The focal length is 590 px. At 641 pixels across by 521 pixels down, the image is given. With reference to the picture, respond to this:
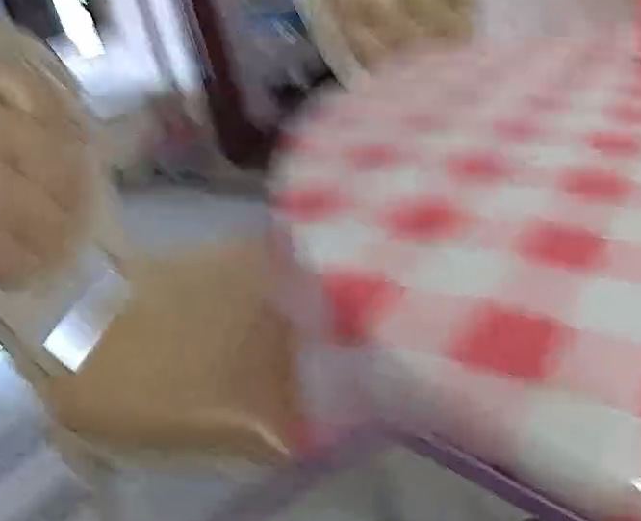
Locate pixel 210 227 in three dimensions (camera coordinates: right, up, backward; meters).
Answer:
(-0.467, 0.145, -2.512)

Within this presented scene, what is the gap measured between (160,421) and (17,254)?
38.7 cm

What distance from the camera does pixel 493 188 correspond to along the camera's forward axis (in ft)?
1.63

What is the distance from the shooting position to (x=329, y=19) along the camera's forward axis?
1363mm

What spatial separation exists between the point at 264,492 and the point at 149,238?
2391 mm

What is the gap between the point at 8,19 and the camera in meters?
3.87

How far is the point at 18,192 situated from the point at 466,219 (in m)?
0.77

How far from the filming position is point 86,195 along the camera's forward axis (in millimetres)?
1083

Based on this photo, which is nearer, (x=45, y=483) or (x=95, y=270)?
(x=95, y=270)

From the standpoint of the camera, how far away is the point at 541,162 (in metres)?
0.53

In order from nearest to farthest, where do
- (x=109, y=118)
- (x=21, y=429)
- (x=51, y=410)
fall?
(x=51, y=410)
(x=21, y=429)
(x=109, y=118)

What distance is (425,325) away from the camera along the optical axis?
348 mm

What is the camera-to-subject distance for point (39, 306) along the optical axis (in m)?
0.92

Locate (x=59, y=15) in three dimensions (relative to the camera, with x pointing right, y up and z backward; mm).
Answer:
(-1606, 1643, -3340)

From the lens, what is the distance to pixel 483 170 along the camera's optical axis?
53.4 cm

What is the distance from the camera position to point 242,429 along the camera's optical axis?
2.369ft

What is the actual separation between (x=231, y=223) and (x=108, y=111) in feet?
3.50

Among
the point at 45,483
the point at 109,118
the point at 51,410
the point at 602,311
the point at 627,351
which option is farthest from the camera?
the point at 109,118

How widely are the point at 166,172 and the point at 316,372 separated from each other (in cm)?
288.5

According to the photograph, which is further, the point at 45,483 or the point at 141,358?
the point at 45,483

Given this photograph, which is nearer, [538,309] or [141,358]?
[538,309]

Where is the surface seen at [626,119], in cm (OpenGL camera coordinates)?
(35.4, 17.5, -61.4)

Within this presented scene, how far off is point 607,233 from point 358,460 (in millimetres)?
254
